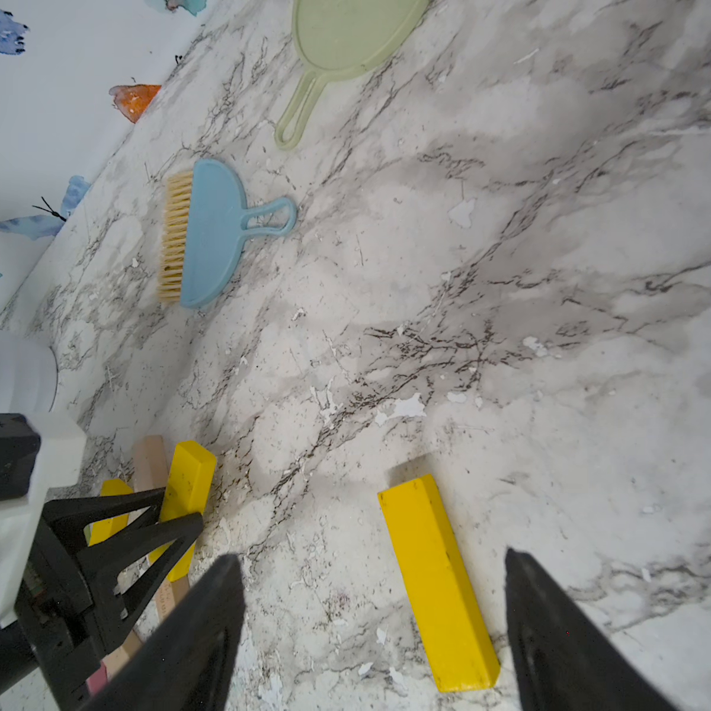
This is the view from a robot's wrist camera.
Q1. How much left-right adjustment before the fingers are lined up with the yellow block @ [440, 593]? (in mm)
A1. right by 37

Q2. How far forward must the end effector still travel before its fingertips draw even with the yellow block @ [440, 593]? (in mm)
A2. 64

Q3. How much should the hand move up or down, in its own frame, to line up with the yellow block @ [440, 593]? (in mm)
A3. down by 100

